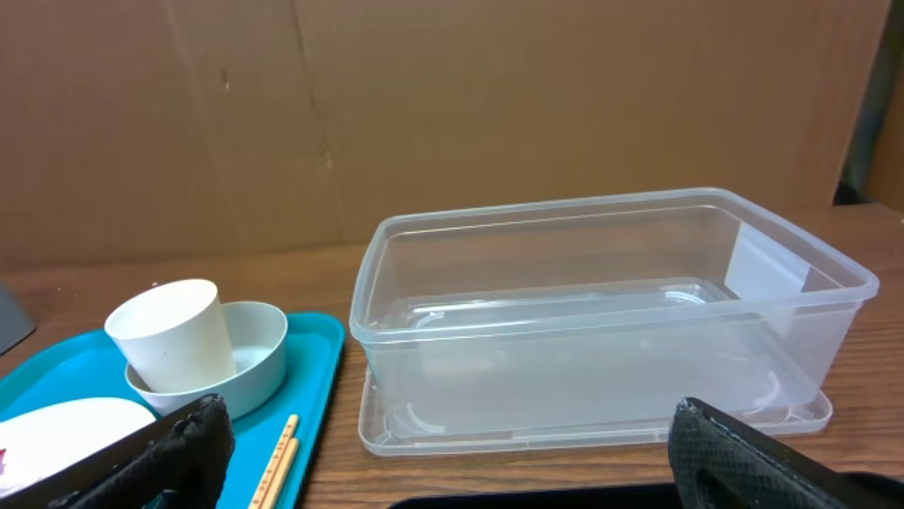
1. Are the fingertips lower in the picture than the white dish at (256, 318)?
yes
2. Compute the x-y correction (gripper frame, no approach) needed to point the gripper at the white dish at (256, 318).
17.7 cm left, then 15.7 cm down
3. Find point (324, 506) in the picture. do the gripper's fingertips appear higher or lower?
higher
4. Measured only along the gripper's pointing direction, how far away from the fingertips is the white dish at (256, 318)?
28.2 cm
